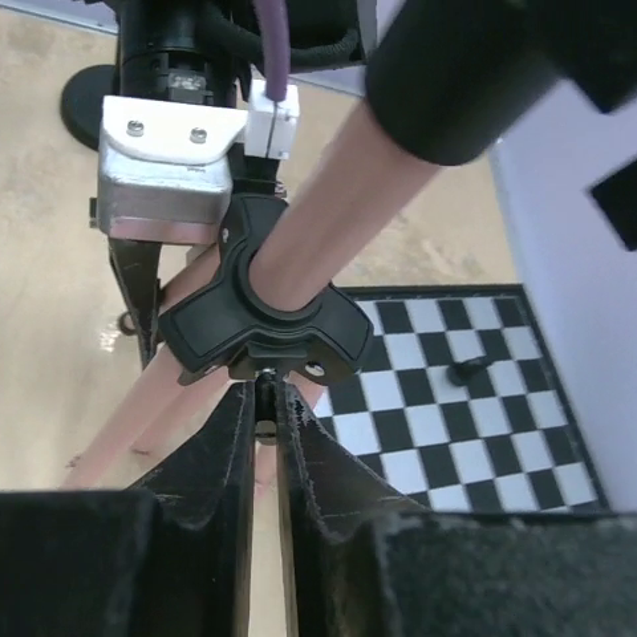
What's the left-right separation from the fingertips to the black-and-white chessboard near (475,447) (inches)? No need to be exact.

7 in right

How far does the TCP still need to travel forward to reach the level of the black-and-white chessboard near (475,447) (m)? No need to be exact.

About 0.19 m

